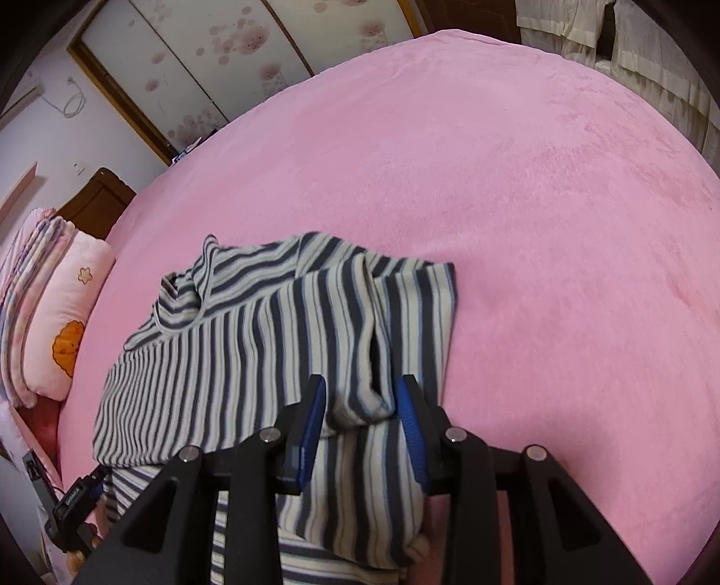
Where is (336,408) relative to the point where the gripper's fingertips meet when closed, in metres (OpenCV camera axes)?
(-0.014, 0.013, 0.004)

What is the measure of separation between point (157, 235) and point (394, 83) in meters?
0.621

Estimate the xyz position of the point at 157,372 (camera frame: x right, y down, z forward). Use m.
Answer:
(-0.214, 0.064, 0.226)

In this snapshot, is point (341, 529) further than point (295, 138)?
No

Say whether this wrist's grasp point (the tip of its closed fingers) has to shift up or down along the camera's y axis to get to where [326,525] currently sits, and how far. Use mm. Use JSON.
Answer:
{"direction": "down", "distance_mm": 70}

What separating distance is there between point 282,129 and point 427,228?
47.9 centimetres

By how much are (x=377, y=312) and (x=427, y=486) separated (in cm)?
10.0

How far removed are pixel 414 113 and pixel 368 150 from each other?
0.307 ft

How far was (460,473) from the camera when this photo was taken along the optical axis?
2.40 inches

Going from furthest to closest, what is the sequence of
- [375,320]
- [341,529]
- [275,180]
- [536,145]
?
[275,180] > [536,145] > [375,320] > [341,529]

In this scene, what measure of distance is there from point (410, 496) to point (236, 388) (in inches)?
5.25

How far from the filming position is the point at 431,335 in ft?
0.444

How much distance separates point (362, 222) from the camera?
20.4cm

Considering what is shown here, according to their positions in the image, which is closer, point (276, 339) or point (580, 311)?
point (580, 311)

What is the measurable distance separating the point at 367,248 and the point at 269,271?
77 millimetres

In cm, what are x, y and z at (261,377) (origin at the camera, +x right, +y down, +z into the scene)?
(-6.5, 4.3, 16.7)

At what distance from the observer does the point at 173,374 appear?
0.213 meters

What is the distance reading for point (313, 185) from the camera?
10.49 inches

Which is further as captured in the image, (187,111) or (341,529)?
(187,111)

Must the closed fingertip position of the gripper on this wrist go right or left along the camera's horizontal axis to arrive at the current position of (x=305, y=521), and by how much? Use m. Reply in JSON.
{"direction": "left", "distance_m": 0.030}

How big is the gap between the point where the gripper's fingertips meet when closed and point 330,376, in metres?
0.025

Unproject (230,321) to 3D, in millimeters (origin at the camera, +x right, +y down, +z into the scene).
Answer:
(-104, 8, 202)

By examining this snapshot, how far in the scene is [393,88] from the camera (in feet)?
1.175

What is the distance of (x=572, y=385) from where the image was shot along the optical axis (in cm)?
9.8

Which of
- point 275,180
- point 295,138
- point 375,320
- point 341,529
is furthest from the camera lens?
point 295,138

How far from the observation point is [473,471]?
6.0 centimetres

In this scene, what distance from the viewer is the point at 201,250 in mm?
318
